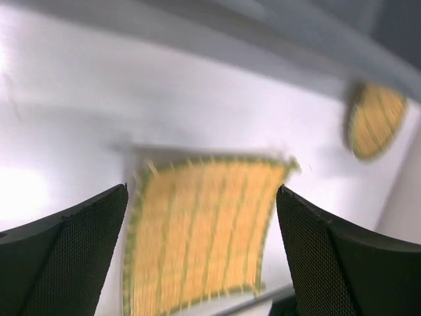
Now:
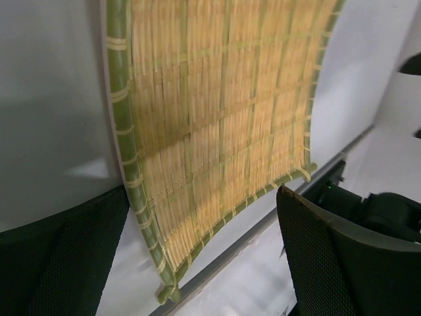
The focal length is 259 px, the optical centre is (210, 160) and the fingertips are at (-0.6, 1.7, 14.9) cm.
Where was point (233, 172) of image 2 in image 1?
[193, 274]
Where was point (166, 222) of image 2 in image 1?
[138, 294]
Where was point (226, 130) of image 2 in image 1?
[191, 249]
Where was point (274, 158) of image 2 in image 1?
[229, 272]
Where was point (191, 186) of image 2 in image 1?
[160, 278]
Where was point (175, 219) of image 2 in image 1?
[145, 295]
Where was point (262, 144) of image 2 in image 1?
[219, 261]
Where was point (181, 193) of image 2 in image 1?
[152, 280]
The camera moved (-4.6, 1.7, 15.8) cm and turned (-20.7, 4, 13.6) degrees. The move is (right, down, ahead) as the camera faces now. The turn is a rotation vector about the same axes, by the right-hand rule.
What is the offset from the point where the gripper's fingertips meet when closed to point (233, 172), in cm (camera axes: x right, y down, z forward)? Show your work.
In image 1: (193, 274)
Lens distortion: small
Without the rotation = (193, 274) rotated by (20.7, -4, -13.6) degrees = (192, 178)
Parallax in x = 192 − 233 = -41 px
Pixels from centre = 192 − 210 = -18 px
Depth = (focal length × move right − pixels from centre × move ahead) / parallax = (259 × (-4.6) − (-18) × 15.8) / (-41) = (-1191.4 − (-284.4)) / (-41) = -907 / (-41) = 22.1 cm
Right of the camera = (x − centre x) × depth / focal length = (233 − 210) × 22.1 / 259 = 2.0 cm
Down from the camera = (y − centre y) × depth / focal length = (172 − 160) × 22.1 / 259 = 1.0 cm
From the fingertips = (right, down, depth) − fingertips = (2.0, 1.0, 22.1) − (-0.6, 1.7, 14.9) = (2.6, -0.7, 7.2) cm
Between the fingers? no
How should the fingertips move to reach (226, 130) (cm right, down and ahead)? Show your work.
In image 1: (191, 249)
Lens distortion: small
Without the rotation = (191, 249) rotated by (20.7, -4, -13.6) degrees = (184, 157)
Parallax in x = 184 − 226 = -42 px
Pixels from centre = 184 − 210 = -26 px
Depth = (focal length × move right − pixels from centre × move ahead) / parallax = (259 × (-4.6) − (-26) × 15.8) / (-42) = (-1191.4 − (-410.8)) / (-42) = -780.6 / (-42) = 18.6 cm
Right of the camera = (x − centre x) × depth / focal length = (226 − 210) × 18.6 / 259 = 1.1 cm
Down from the camera = (y − centre y) × depth / focal length = (130 − 160) × 18.6 / 259 = -2.2 cm
From the fingertips = (right, down, depth) − fingertips = (1.1, -2.2, 18.6) − (-0.6, 1.7, 14.9) = (1.7, -3.9, 3.7) cm
Between the fingers? no
